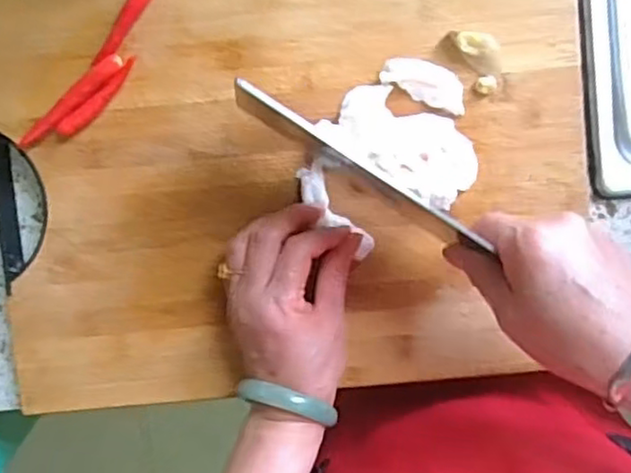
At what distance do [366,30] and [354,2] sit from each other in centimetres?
2.0

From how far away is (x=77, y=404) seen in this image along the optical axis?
467mm

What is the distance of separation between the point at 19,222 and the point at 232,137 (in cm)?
16.8

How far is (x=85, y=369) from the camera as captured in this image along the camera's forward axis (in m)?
0.46

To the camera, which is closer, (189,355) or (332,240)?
(332,240)

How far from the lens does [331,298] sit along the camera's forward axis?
16.47 inches

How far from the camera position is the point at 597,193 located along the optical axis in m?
0.46

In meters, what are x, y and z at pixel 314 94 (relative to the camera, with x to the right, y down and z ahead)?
(-0.001, -0.094, 0.438)

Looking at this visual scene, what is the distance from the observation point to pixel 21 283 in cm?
45.3

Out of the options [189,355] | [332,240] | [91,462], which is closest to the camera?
[332,240]

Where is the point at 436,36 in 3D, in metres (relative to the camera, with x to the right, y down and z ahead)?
(0.080, -0.131, 0.431)

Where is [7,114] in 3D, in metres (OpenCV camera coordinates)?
(-0.204, -0.081, 0.440)

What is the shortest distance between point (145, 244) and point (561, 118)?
0.952ft

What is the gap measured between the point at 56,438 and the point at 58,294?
1.02 m

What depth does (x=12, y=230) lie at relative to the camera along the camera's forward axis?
46.8cm

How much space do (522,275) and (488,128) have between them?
0.14 metres

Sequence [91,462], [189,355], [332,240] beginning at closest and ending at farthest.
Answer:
1. [332,240]
2. [189,355]
3. [91,462]

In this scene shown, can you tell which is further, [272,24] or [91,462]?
[91,462]

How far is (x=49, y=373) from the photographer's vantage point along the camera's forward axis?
18.19 inches

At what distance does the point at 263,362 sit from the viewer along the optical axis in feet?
1.31

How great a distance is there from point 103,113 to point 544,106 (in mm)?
290

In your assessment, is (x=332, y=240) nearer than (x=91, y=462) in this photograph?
Yes

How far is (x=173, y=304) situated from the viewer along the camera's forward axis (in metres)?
0.45
